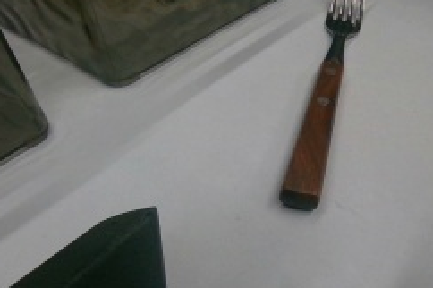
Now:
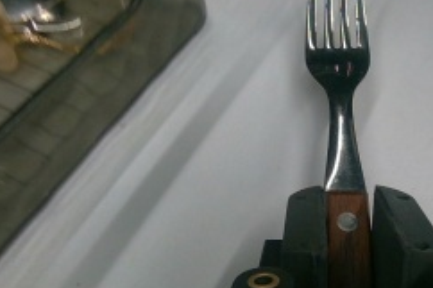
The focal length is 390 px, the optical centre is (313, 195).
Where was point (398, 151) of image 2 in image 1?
[388, 63]
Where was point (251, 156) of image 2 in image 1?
[301, 52]
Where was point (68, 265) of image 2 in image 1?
[195, 76]
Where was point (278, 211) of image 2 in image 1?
[313, 75]
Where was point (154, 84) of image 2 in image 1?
[249, 16]
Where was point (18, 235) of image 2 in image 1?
[169, 60]
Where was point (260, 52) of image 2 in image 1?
[312, 12]
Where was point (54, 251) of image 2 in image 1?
[187, 69]
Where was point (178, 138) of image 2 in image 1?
[260, 38]
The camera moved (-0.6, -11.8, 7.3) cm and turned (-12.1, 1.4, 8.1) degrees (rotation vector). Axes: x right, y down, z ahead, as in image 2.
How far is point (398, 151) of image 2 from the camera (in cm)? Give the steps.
In image 1: (388, 63)
Lens distortion: small
Corrected for the turn = (388, 63) rotated by (12.1, -1.4, -8.1) degrees = (358, -46)
Parallax in y = -46 - 151 = -197 px
Pixels from centre = -46 - 195 = -241 px
Depth = (focal length · move down - pixels from centre · move ahead) / parallax = (390 · (-11.8) - (-241) · 7.3) / (-197) = (-4602 - (-1759.3)) / (-197) = -2842.7 / (-197) = 14.4 cm
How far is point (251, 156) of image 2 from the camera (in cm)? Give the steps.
In image 1: (301, 52)
Lens distortion: small
Corrected for the turn = (301, 52) rotated by (12.1, -1.4, -8.1) degrees = (261, -47)
Parallax in y = -47 - 156 = -203 px
Pixels from centre = -47 - 195 = -242 px
Depth = (focal length · move down - pixels from centre · move ahead) / parallax = (390 · (-11.8) - (-242) · 7.3) / (-203) = (-4602 - (-1766.6)) / (-203) = -2835.4 / (-203) = 14.0 cm
